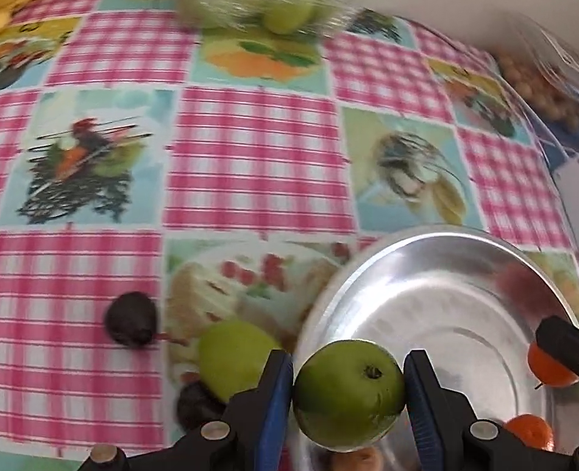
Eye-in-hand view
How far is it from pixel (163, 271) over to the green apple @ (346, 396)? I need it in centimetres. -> about 14.5 centimetres
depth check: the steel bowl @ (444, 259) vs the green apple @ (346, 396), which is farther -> the steel bowl
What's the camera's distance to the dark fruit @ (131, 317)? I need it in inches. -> about 6.7 inches
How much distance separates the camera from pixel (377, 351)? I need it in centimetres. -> about 10.4 centimetres
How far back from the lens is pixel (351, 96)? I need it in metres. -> about 0.308 metres
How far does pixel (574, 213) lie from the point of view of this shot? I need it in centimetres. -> about 31.7 centimetres
